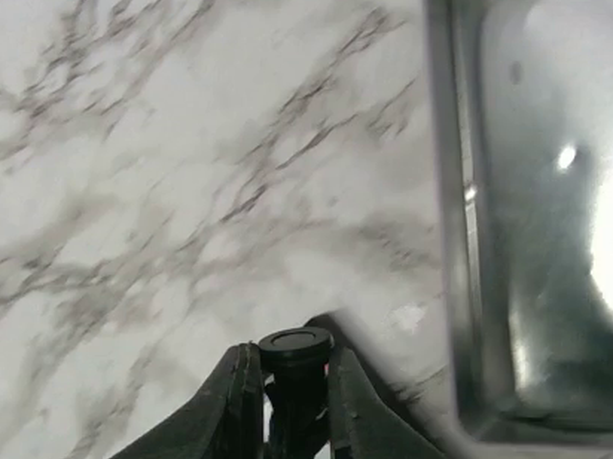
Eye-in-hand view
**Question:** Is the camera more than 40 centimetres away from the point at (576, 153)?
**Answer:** no

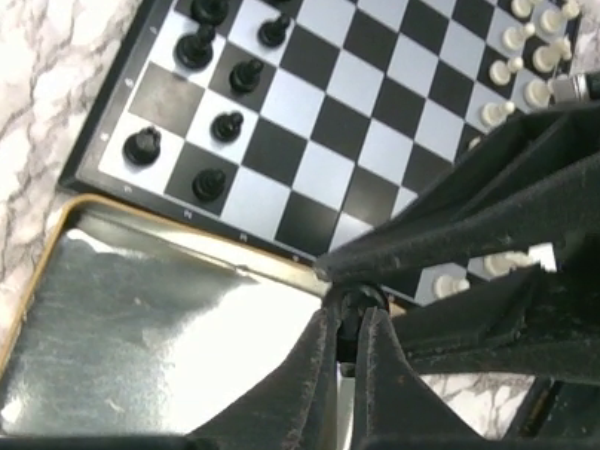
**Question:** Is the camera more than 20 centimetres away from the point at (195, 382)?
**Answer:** yes

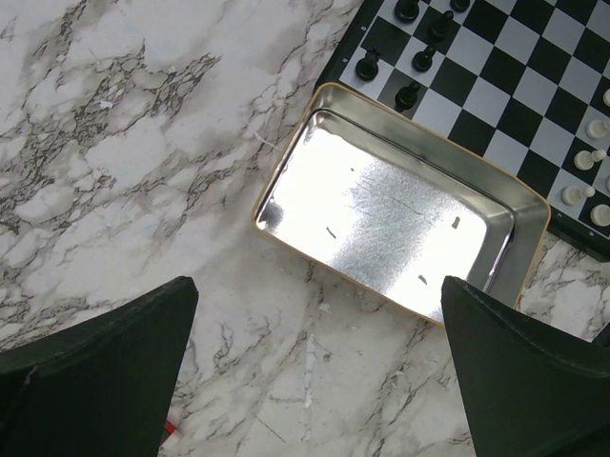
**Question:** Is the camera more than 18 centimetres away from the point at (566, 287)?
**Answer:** yes

